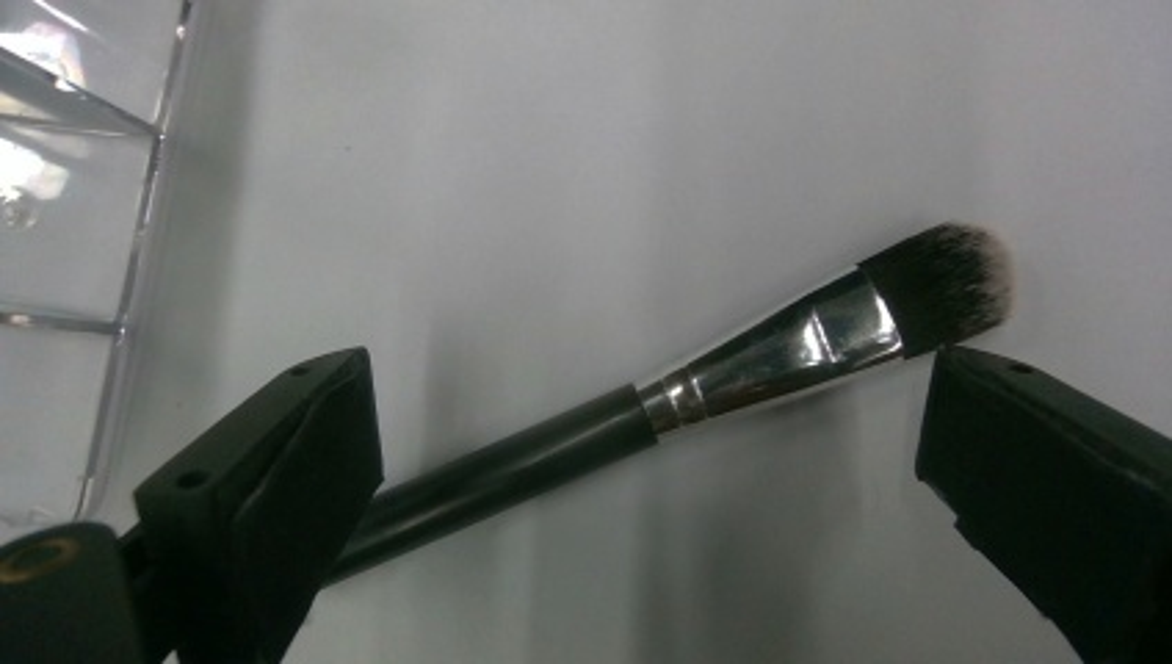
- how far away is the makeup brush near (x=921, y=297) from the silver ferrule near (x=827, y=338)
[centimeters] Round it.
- 2 centimetres
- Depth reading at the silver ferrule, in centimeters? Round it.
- 10 centimetres
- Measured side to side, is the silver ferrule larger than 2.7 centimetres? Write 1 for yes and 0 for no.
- 0
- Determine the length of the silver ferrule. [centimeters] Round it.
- 5 centimetres
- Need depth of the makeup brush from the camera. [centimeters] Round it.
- 10 centimetres
